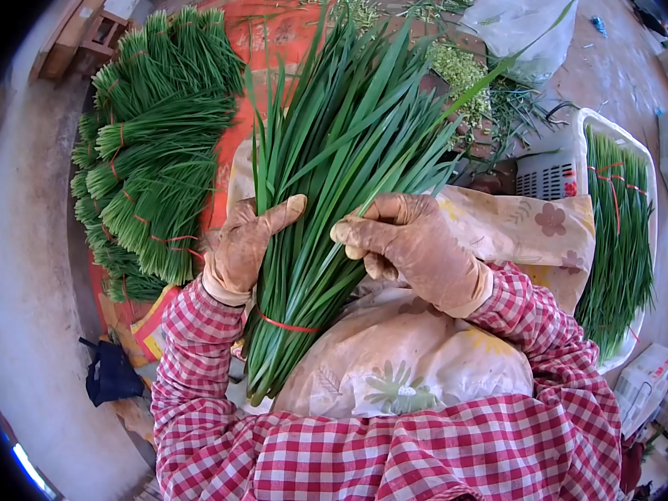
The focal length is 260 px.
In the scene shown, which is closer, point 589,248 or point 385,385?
point 385,385

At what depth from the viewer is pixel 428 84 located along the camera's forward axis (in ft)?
1.613

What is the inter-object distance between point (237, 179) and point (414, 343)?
0.903ft

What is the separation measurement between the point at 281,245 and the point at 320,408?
149 millimetres

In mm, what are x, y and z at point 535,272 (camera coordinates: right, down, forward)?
(336, 37, 332)

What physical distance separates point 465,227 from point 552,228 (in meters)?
0.185

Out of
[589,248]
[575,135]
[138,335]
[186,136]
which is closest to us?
[589,248]

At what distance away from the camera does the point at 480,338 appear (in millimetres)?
191

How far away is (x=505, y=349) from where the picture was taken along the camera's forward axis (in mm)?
178

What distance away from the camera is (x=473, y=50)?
48.0cm

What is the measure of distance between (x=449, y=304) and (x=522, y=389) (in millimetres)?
110

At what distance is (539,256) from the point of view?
1.024 feet

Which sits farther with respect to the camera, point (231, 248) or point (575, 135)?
point (575, 135)

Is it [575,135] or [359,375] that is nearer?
[359,375]

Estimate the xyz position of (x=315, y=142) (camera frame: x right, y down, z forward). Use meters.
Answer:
(-0.018, -0.102, 0.227)

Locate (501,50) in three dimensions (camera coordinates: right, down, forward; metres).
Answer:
(0.451, -0.565, 0.429)

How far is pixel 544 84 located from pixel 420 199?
1.021m

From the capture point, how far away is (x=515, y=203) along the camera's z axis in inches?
15.22

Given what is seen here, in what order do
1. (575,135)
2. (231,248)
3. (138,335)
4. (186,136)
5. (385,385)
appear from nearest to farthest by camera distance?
(385,385)
(231,248)
(575,135)
(186,136)
(138,335)

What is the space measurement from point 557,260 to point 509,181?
46.3cm

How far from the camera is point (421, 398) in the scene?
0.532 ft

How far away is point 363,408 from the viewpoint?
0.562 ft

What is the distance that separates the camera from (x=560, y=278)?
11.93 inches
